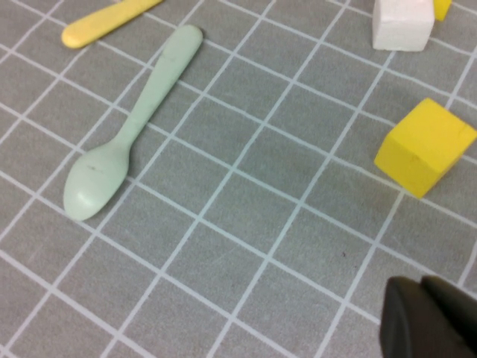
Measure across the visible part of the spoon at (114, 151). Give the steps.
Actual span ≈ 15.5 cm
Endpoints: (67, 215), (202, 35)
Span in the image = √((202 - 67)² + (215 - 35)²) = 225 px
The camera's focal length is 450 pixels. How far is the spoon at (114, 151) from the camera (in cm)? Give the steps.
Depth = focal length × actual span / span in the image = 450 × 15.5 / 225 = 31.0 cm
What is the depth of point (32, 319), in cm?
25.5
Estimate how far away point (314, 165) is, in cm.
28.5
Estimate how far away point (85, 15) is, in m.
0.348
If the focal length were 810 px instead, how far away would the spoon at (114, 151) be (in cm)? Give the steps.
Depth = focal length × actual span / span in the image = 810 × 15.5 / 225 = 55.8 cm
